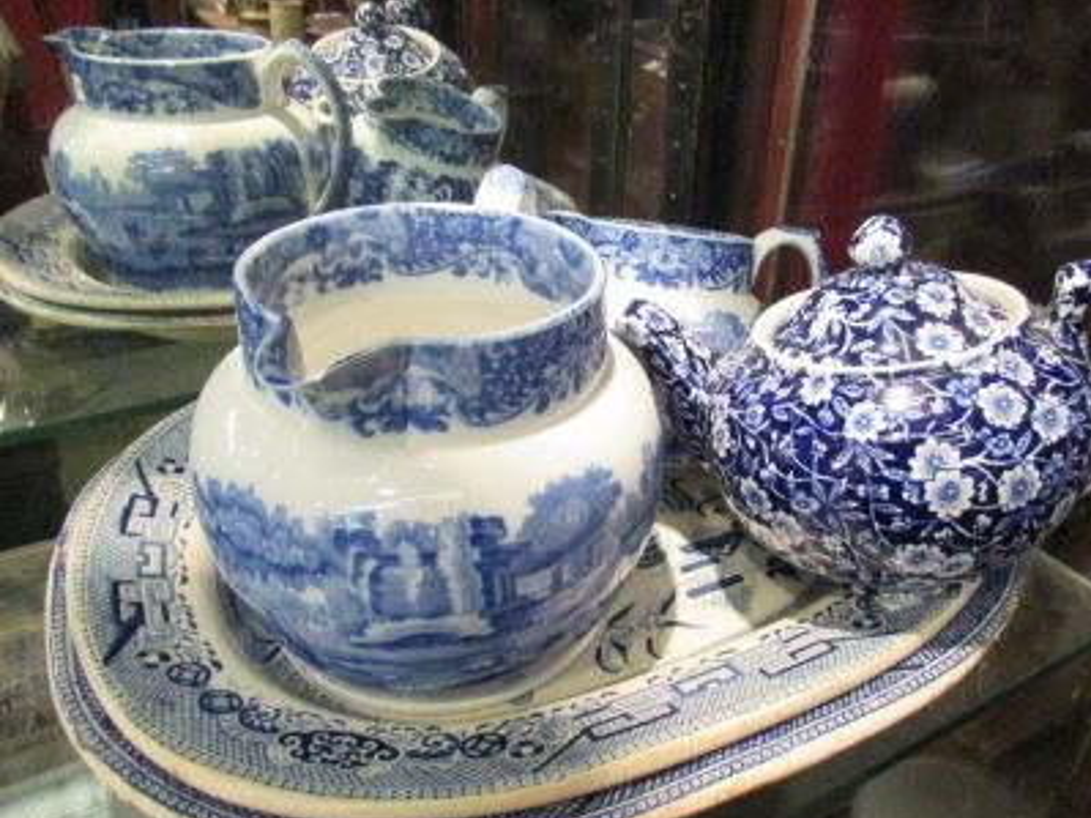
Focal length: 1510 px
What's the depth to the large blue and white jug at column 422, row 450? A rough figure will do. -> roughly 0.48m
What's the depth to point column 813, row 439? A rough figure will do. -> roughly 0.54m
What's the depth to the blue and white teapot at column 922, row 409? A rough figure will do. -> roughly 0.53m
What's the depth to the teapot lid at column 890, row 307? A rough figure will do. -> roughly 0.56m
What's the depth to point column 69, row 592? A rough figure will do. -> roughly 0.58m
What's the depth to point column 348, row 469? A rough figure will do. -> roughly 0.48m
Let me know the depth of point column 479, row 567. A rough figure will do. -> roughly 0.48m
